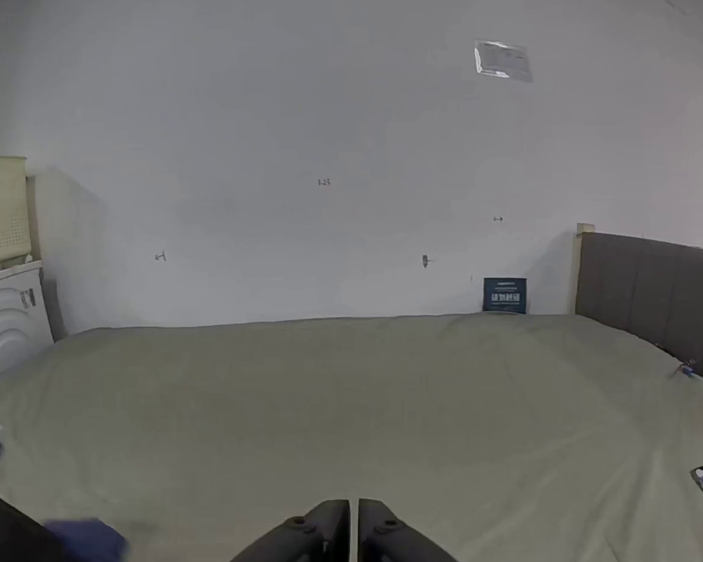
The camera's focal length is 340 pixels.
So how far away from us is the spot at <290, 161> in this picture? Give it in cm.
112.8 cm.
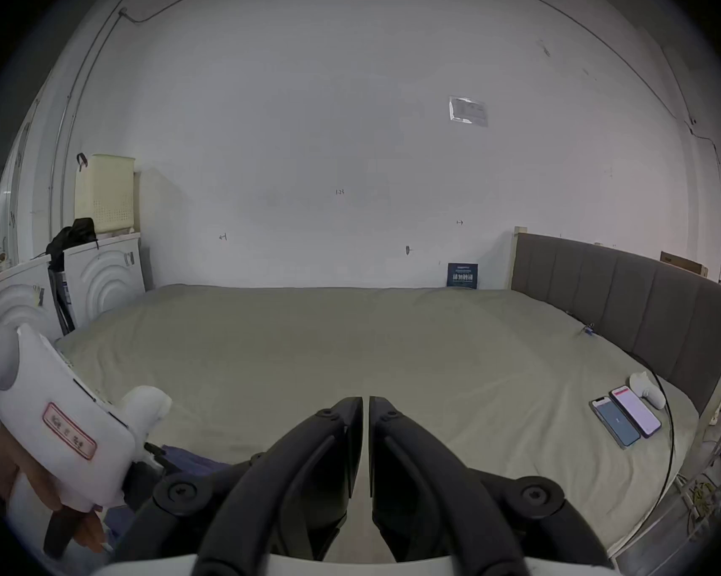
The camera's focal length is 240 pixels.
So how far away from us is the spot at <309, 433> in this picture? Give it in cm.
7.1 cm.
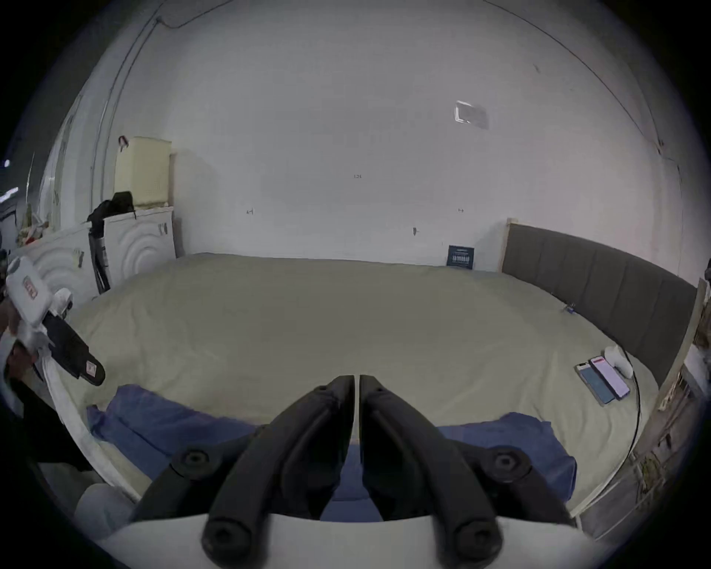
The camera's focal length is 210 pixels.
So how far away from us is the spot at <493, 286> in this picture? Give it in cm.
78.5 cm.
